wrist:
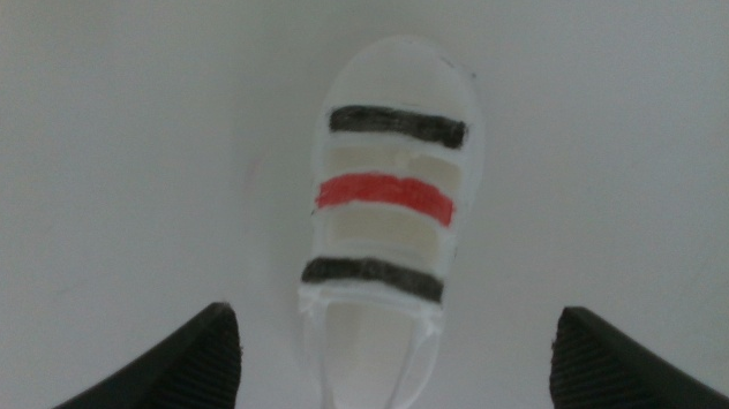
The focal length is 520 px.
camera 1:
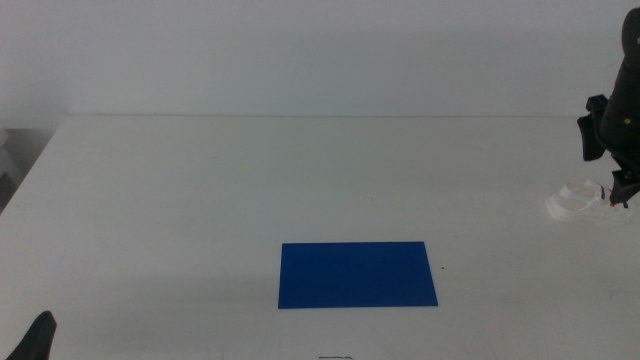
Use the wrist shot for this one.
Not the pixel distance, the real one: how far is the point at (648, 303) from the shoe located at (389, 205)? 4.1 in
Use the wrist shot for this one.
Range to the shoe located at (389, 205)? 5.8 in
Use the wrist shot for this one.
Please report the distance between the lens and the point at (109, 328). 8.3 in
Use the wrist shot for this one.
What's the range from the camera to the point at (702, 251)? 7.0 in
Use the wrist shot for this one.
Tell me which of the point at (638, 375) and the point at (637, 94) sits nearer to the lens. the point at (638, 375)
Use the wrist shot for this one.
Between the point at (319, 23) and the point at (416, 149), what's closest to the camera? the point at (416, 149)
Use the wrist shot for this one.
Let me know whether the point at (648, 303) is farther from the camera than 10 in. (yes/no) no
